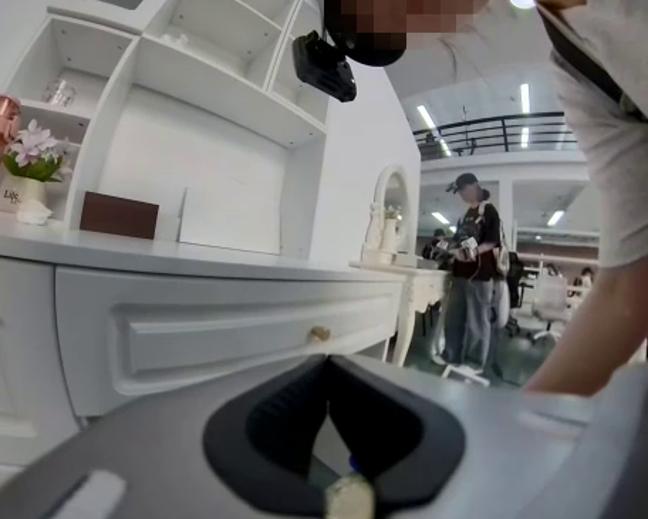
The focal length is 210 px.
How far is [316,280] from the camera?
31.3cm

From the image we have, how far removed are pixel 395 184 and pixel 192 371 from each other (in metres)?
1.890

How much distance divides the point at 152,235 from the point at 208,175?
0.320m

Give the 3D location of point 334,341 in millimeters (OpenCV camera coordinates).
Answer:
(19, 145, 364)

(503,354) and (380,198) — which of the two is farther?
(503,354)

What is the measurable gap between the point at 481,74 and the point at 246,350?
5.975 meters

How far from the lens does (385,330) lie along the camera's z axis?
1.655 ft

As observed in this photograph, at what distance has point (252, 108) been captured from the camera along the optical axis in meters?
0.637

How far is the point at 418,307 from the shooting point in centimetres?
116.9

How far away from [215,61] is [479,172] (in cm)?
406.3

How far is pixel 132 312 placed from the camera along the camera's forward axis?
0.151 meters

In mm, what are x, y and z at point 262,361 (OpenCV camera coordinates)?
(-80, 134, 259)

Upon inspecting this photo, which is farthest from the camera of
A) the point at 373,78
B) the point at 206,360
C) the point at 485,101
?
the point at 485,101

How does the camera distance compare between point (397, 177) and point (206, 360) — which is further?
point (397, 177)

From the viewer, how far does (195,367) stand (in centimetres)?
19.8

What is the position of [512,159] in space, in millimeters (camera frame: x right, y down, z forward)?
(3135, -1615, 2664)

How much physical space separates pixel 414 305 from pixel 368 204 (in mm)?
745

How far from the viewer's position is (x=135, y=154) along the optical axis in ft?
1.669

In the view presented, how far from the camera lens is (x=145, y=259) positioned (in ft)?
0.501

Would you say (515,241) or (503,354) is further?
(515,241)

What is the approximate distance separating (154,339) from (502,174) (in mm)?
4380

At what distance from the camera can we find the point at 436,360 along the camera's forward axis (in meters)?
1.564

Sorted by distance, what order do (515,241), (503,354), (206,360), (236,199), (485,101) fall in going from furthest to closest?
(485,101) → (515,241) → (503,354) → (236,199) → (206,360)
